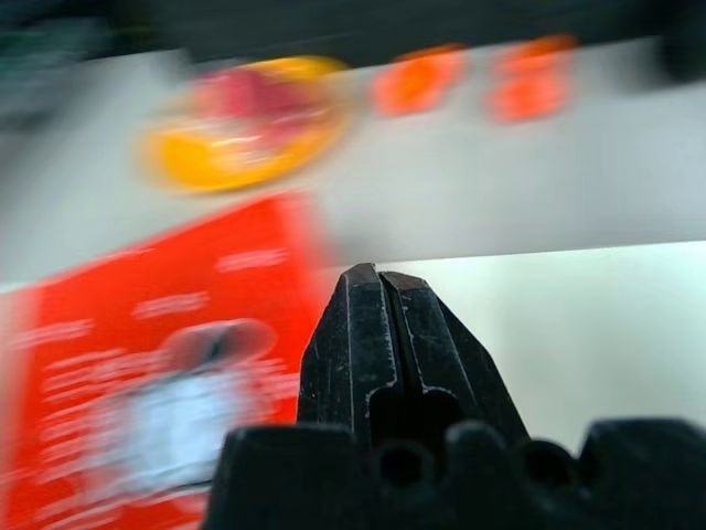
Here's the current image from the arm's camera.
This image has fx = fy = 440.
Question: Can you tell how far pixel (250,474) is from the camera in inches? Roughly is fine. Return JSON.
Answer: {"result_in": 2}

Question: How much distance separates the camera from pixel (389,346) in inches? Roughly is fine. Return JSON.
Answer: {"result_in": 3}

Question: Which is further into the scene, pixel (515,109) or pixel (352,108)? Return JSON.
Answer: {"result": "pixel (352,108)"}

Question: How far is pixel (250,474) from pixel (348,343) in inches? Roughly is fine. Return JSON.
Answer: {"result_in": 1}

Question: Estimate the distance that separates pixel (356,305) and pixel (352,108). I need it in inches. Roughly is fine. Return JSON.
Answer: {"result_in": 13}

